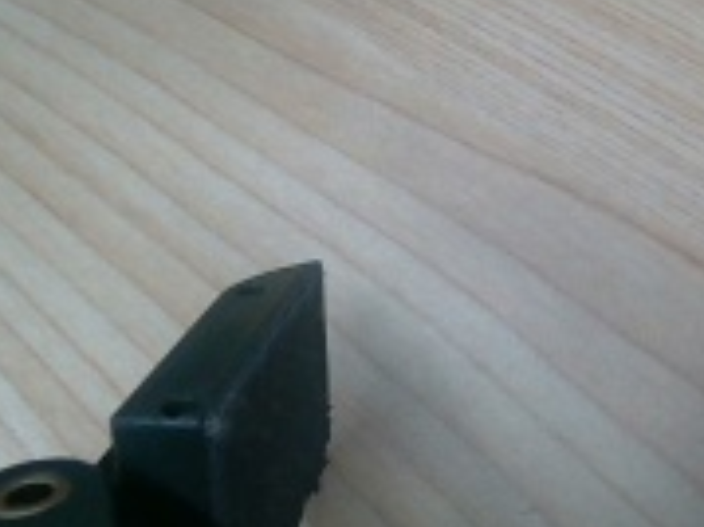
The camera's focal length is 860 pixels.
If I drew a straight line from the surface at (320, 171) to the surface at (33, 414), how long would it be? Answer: Estimated: 5.2 cm.
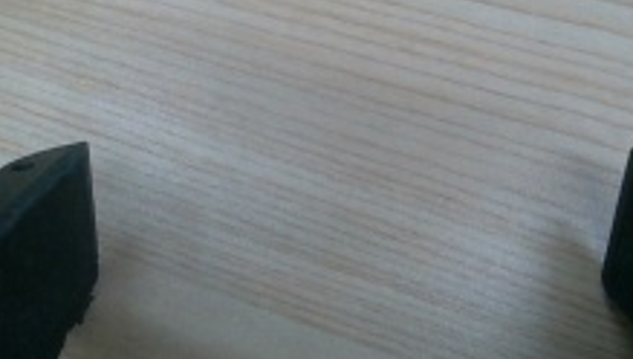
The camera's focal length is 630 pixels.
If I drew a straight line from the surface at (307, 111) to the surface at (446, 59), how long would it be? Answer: Estimated: 2.9 cm.
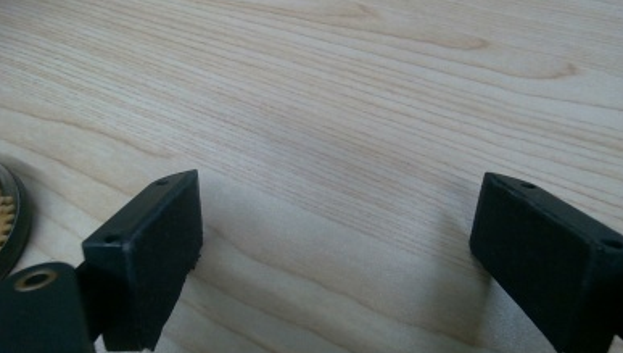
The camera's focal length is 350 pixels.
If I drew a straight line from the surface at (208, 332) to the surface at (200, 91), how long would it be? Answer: Estimated: 8.2 cm.
